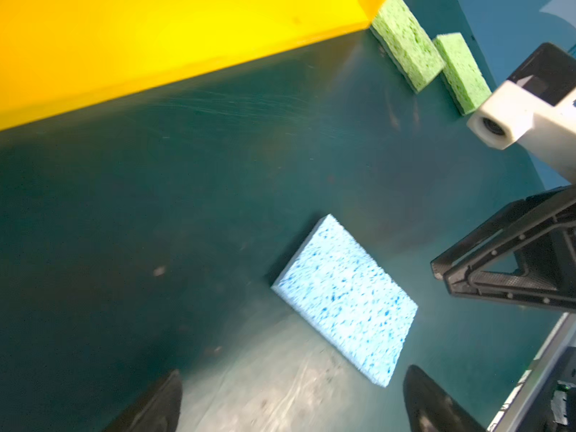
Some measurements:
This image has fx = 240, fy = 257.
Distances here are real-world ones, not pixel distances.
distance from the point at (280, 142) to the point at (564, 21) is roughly 21.4 inches
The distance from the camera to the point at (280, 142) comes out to 8.9 inches.
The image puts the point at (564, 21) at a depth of 16.3 inches.
